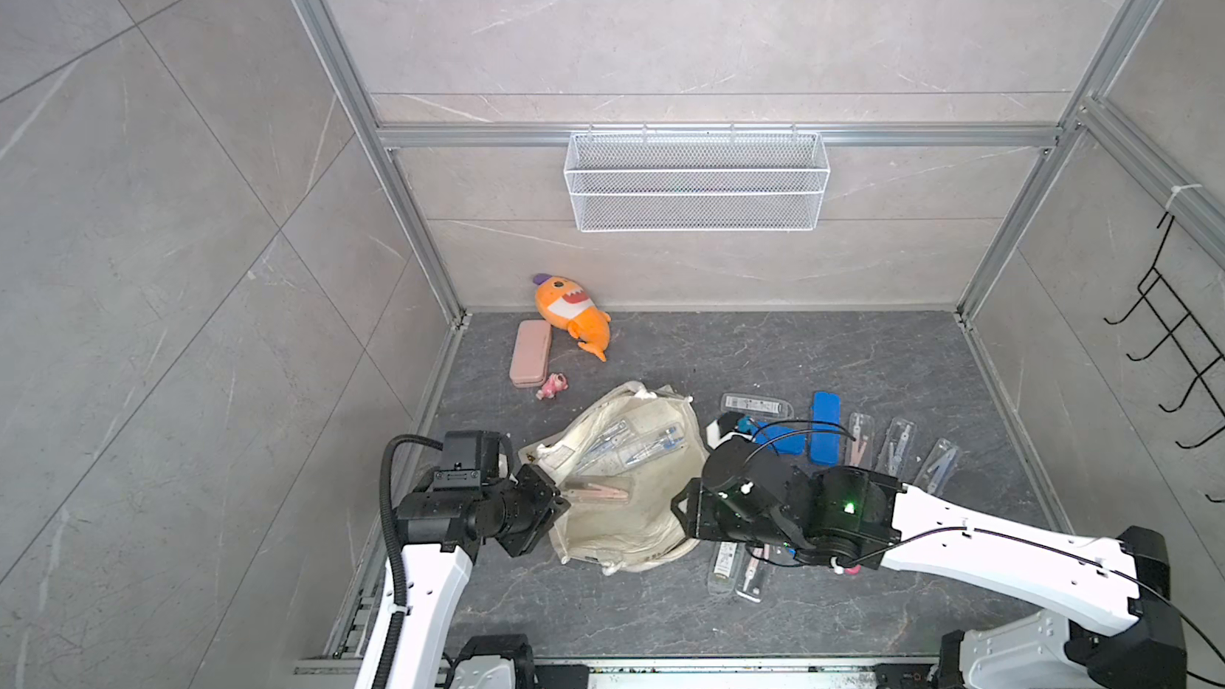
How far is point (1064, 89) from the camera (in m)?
0.899
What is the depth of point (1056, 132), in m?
0.934
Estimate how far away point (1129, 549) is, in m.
0.428
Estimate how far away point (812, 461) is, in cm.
98.2
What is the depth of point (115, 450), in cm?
52.8
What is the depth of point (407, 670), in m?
0.427
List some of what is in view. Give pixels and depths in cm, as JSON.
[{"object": "orange plush shark toy", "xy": [564, 304], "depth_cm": 112.9}, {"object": "pink bear figurine", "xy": [555, 383], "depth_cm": 107.2}, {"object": "pink rectangular case", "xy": [530, 352], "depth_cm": 112.6}, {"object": "white wire mesh basket", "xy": [690, 187], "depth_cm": 90.1}]
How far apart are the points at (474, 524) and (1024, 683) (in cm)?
59.7
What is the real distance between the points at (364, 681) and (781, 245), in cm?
97.9
